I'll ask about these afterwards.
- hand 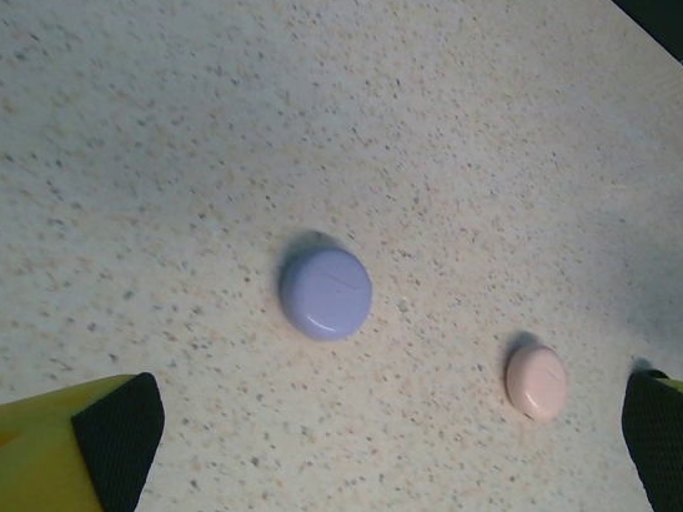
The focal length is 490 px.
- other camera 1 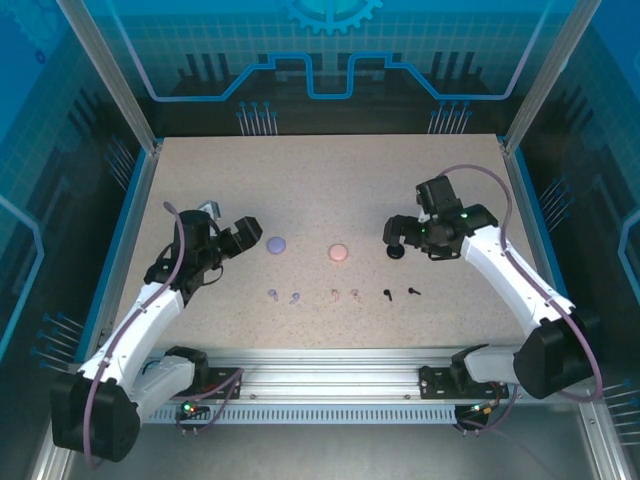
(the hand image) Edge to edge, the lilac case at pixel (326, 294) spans 5 centimetres.
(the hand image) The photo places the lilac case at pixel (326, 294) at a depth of 25 centimetres.
